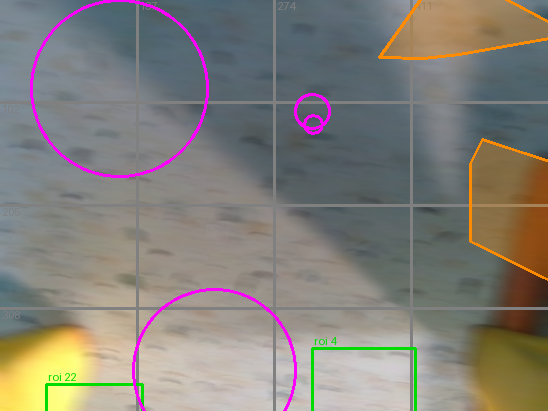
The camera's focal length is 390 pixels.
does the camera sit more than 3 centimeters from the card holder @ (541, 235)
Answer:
yes
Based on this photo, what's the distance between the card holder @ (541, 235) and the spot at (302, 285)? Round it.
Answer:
5 centimeters
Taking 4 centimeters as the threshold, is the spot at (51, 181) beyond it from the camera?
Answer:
yes
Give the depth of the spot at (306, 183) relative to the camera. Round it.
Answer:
7 centimeters
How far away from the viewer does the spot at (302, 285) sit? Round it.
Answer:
8 centimeters
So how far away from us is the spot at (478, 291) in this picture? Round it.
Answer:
9 centimeters
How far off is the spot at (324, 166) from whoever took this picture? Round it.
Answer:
7 centimeters
